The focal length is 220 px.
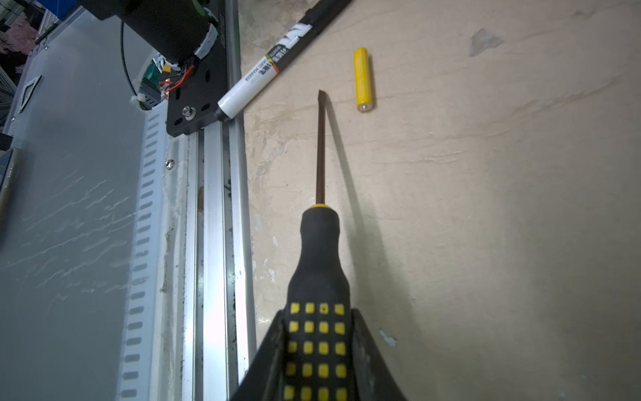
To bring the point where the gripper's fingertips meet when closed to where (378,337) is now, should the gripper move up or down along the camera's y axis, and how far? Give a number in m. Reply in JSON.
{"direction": "down", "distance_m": 0.018}

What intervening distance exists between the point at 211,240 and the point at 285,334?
0.429 feet

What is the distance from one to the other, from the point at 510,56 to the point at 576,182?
0.239ft

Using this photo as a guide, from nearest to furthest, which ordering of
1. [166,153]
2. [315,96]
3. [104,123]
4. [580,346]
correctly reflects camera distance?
[580,346]
[315,96]
[166,153]
[104,123]

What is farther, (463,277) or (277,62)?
(277,62)

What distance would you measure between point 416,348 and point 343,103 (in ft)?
0.478

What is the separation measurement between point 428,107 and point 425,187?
48mm

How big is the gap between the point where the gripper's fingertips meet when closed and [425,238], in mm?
72

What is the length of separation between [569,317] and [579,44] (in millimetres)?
126

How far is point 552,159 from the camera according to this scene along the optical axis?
4.27 inches

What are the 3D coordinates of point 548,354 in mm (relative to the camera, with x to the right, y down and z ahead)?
(96, 61, 93)

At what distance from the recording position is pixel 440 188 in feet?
0.408

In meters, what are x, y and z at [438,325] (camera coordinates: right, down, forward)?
(0.059, 0.058, 0.110)

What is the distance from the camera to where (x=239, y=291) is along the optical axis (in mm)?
160

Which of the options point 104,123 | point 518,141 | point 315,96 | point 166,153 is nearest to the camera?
point 518,141

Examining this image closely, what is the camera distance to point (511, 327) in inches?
3.91

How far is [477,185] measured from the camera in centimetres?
11.8

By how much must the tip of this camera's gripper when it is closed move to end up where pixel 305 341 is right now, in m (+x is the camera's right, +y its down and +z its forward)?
(-0.003, -0.009, -0.024)

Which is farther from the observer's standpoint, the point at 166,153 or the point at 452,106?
the point at 166,153

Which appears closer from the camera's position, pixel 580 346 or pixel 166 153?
pixel 580 346

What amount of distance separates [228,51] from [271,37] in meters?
0.051

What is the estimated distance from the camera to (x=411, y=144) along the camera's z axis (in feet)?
0.448

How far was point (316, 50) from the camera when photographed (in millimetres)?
186

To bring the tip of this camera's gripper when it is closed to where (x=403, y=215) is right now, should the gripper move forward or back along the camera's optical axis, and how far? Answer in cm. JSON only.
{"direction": "forward", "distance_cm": 3.4}

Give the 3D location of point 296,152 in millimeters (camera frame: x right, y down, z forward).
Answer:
(-15, -31, 168)

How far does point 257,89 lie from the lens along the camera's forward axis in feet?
0.627

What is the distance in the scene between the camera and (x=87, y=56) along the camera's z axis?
383 millimetres
